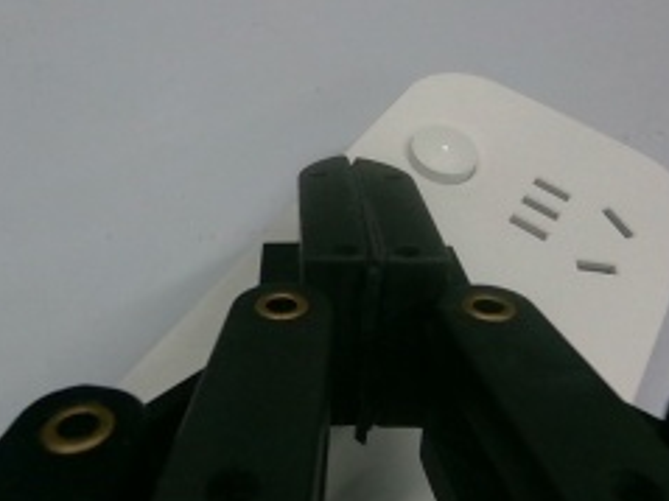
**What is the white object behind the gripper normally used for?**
Plugging in electrical devices

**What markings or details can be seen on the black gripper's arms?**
The arms have brass-coloured rings around round holes.

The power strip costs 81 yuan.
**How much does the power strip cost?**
81 yuan

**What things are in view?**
A black gripper and a white power strip

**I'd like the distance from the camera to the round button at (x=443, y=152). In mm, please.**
Seen from the camera, the round button at (x=443, y=152) lies at a depth of 128 millimeters.

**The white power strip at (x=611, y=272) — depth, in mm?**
The range from the camera to the white power strip at (x=611, y=272) is 119 millimeters.

